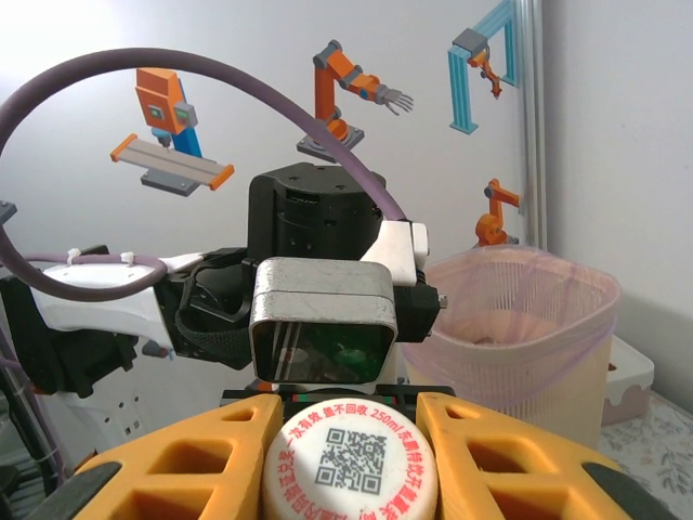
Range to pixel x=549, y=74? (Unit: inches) 33.1 inches.
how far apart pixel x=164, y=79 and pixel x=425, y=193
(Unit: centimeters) 49.9 centimeters.
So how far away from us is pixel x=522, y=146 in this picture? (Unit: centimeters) 85.9 centimeters.
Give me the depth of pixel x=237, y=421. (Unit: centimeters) 7.7 centimeters.
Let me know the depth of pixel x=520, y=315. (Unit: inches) 26.6 inches.
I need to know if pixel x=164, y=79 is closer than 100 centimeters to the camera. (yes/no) Yes.
